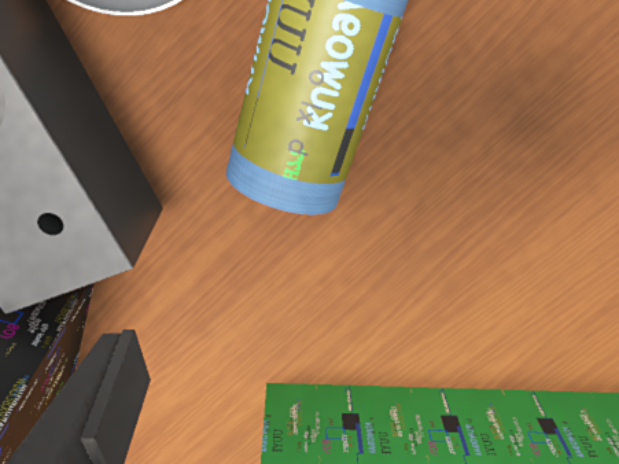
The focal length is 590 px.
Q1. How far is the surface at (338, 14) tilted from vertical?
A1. approx. 89°

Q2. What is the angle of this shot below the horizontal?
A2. approx. 63°

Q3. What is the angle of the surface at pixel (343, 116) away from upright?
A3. approx. 59°

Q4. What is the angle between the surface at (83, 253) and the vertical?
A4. approx. 90°

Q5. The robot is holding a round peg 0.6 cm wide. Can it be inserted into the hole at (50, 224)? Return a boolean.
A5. true

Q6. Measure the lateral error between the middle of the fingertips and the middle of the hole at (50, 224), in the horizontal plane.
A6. approx. 12.3 cm

